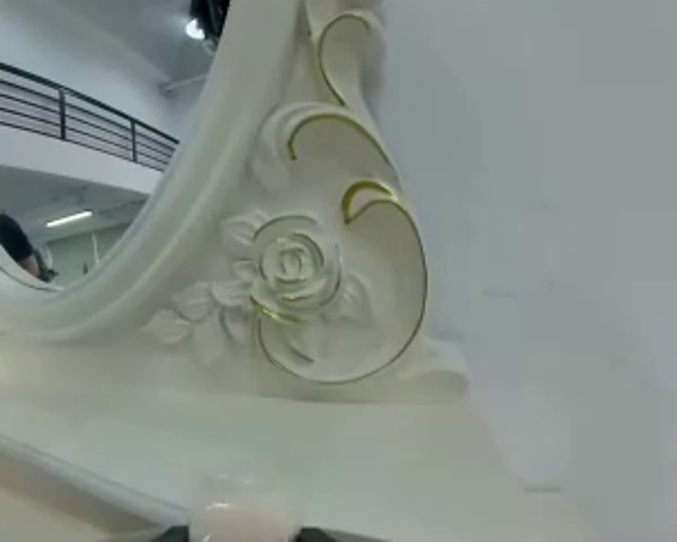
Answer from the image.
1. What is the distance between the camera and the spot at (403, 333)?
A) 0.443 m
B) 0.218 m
B)
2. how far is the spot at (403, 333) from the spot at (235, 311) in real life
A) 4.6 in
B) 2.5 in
A)
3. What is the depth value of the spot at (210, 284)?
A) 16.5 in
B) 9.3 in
B)
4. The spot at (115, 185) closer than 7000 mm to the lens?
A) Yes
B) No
A)
